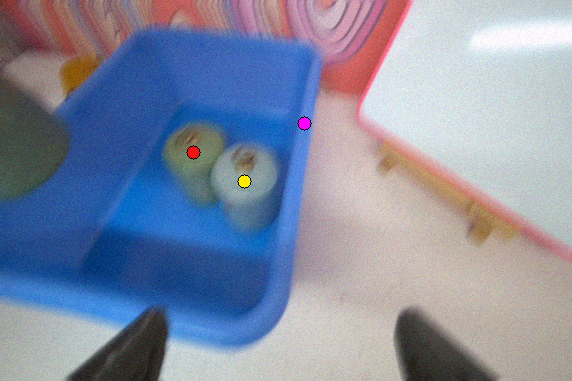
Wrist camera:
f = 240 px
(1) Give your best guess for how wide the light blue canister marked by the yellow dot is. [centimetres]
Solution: 7.3 cm
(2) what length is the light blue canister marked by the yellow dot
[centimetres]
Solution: 11.2 cm
